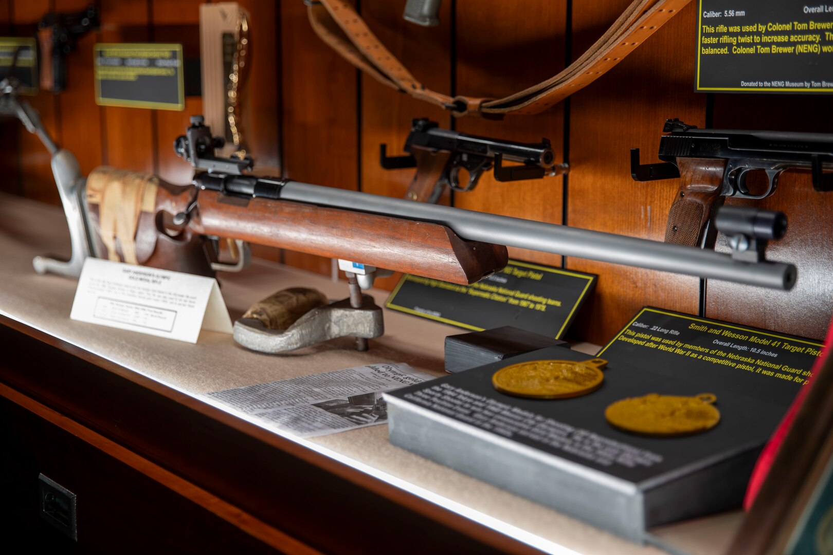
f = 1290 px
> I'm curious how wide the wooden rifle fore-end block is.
~0.05 metres.
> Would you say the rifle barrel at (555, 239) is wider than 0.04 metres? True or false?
False.
